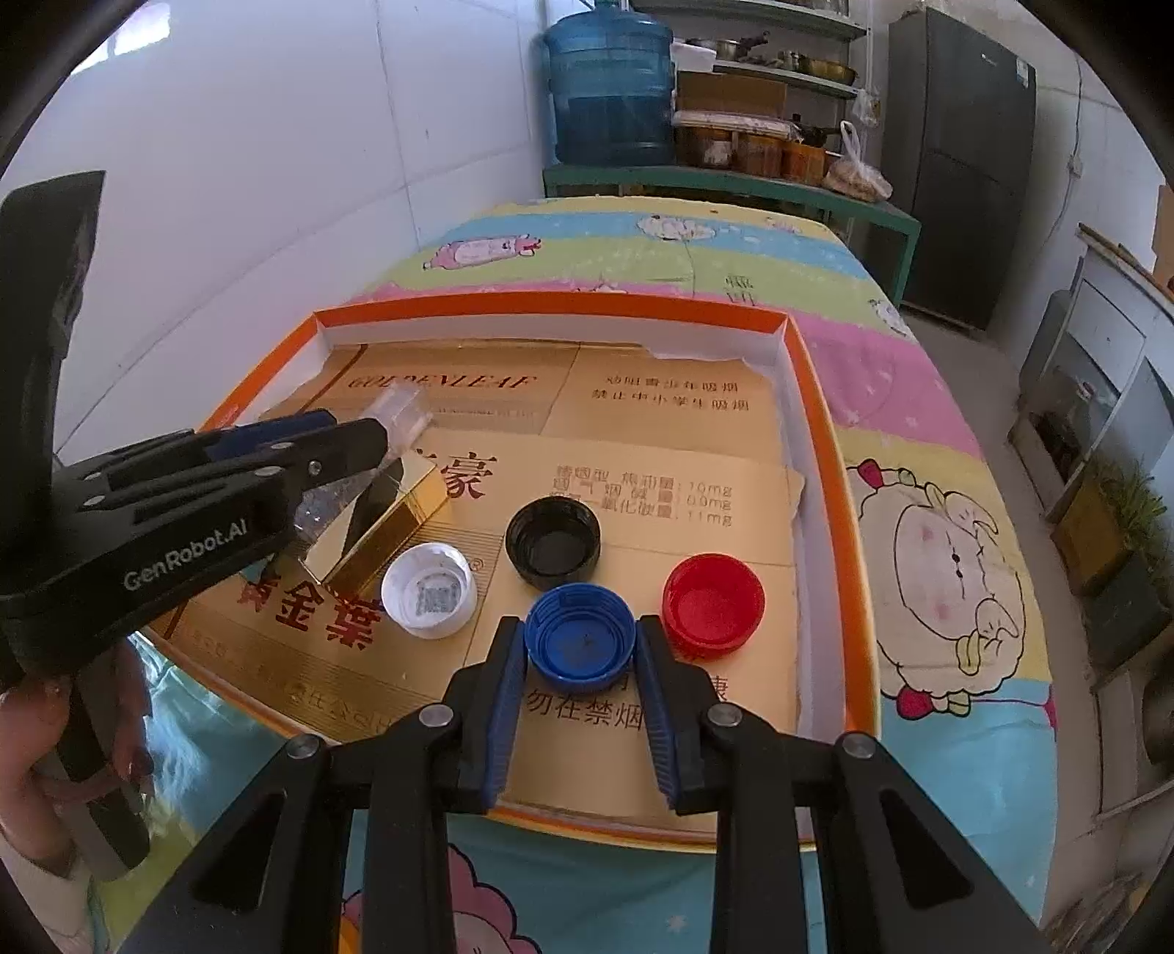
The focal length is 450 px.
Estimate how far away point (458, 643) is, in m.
0.137
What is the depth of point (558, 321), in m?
0.234
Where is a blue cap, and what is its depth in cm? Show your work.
Position in the image: (580, 637)
Edges: (579, 583), (579, 694)
Span in the image = 694 - 583 = 111 px
Real span ≈ 3.1 cm
Depth = focal length * real span / span in the image = 450 * 3.1 / 111 = 12.6 cm
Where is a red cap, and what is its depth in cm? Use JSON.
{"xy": [714, 604], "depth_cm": 13.2}
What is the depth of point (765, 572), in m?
0.144
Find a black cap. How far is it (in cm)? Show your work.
Position in the image: (552, 541)
Edges: (507, 554), (600, 529)
Span in the image = sqrt((600 - 507)^2 + (554 - 529)^2) = 96 px
Real span ≈ 3.1 cm
Depth = focal length * real span / span in the image = 450 * 3.1 / 96 = 14.5 cm
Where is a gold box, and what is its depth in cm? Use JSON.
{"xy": [382, 525], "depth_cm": 14.7}
